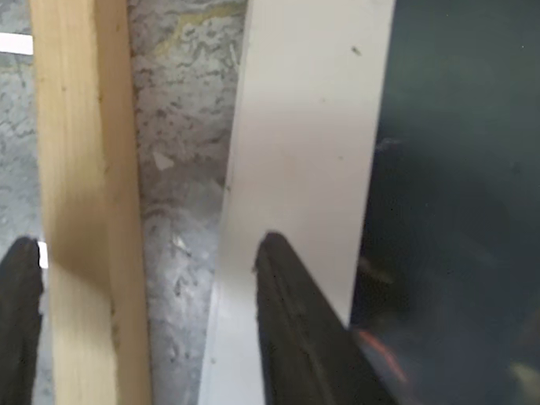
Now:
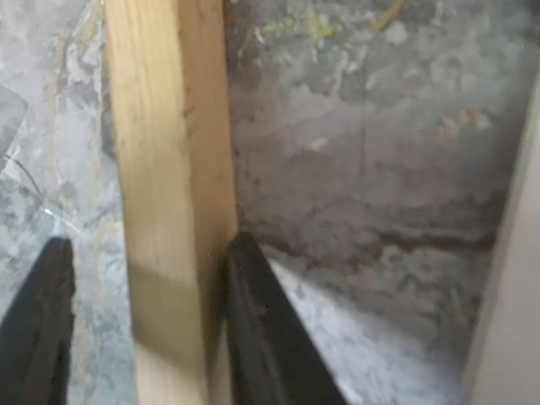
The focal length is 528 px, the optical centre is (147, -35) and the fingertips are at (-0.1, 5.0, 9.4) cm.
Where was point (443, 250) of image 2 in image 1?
[223, 16]
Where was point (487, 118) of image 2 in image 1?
out of view
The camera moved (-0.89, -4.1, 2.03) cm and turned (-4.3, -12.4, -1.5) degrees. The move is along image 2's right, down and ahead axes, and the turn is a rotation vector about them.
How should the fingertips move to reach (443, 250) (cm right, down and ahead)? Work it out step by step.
Same point in image 1: (223, 16)
Lens distortion: small
With the camera's turn undone = (223, 16) rotated by (4.3, 12.4, 1.5) degrees = (344, -19)
Parallax in y = -19 - 250 = -269 px
Pixels from centre = -19 - (-35) = 16 px
Depth = (focal length · move down - pixels from centre · move ahead) / parallax = (528 · (-4.1) - 16 · 2.03) / (-269) = (-2164.8 - 32.48) / (-269) = -2197.28 / (-269) = 8.2 cm
Right of the camera ≈ 4.6 cm
Down from the camera ≈ 4.1 cm
From the fingertips = (right, down, depth) - fingertips = (4.6, 4.1, 8.2) - (-0.1, 5.0, 9.4) = (4.7, -0.9, -1.2) cm
Between the fingers? maybe
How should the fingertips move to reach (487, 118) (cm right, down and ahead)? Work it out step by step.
Same point in image 1: out of view, so can't triangulate
Estimated depth ≈ 8.0 cm
Right of the camera = (x - centre x) · depth / focal length = (487 - 147) · 8.0 / 528 = 5.2 cm
Down from the camera = (y - centre y) · depth / focal length = (118 - (-35)) · 8.0 / 528 = 2.3 cm
From the fingertips = (right, down, depth) - fingertips = (5.2, 2.3, 8.0) - (-0.1, 5.0, 9.4) = (5.3, -2.7, -1.4) cm
Between the fingers? no
